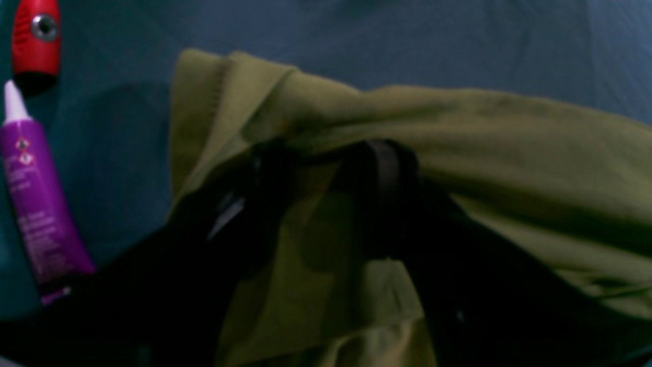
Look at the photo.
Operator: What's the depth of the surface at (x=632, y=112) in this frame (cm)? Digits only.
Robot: 13.2
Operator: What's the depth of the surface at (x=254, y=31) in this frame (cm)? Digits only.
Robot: 11.2
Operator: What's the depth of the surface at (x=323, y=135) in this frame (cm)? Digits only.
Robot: 10.5
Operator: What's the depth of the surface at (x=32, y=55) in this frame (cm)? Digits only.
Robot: 8.8
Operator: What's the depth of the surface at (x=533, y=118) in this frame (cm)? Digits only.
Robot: 12.6
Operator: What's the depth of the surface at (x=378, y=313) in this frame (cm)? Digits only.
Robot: 10.0
